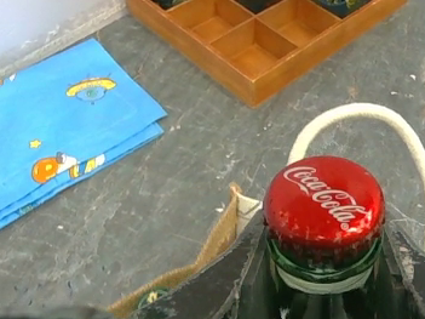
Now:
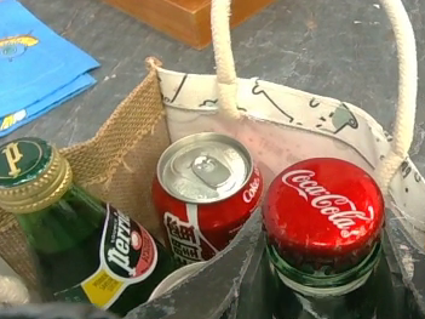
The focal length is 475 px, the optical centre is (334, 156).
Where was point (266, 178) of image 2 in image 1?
hidden
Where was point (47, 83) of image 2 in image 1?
[123, 129]
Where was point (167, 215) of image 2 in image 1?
hidden
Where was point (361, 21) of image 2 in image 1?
[397, 92]
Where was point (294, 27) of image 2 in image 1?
[337, 92]
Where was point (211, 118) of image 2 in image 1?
hidden
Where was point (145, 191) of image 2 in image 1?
hidden
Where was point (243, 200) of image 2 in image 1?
hidden
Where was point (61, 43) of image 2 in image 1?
[134, 88]
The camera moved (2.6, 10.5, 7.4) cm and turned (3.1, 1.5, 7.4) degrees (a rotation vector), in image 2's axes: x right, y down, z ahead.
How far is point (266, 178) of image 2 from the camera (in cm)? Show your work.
In image 1: hidden, so can't triangulate
Depth ≈ 31.7 cm
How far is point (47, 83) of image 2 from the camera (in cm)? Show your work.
In image 1: (123, 129)
Lens distortion: small
Without the rotation = (123, 129) rotated by (-3.1, -1.5, -7.4) degrees = (108, 183)
Disparity in y = 183 - 83 = 100 px
Pixels from centre = 183 - 156 = 27 px
Depth = (focal length · move down - pixels from centre · move ahead) / disparity = (475 · 10.5 - 27 · 7.4) / 100 = (4987.5 - 199.8) / 100 = 4787.7 / 100 = 47.9 cm
